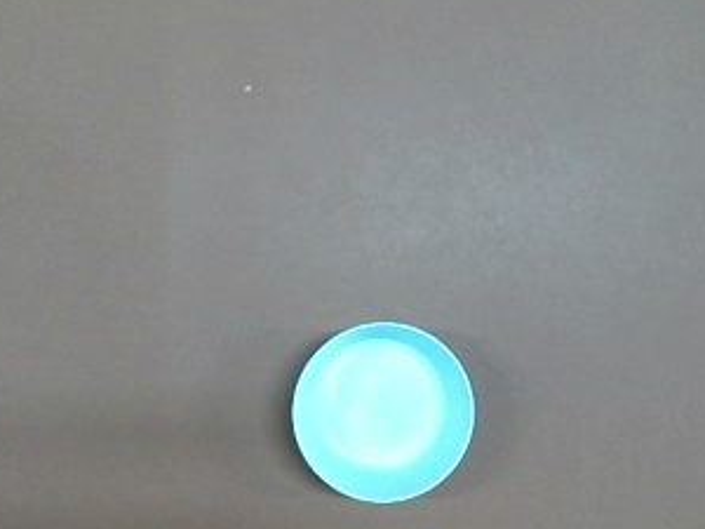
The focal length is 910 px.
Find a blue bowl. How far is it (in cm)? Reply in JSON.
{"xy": [384, 403], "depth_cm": 63.8}
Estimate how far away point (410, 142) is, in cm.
63.0
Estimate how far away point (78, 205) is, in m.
0.635
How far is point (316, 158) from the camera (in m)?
0.631
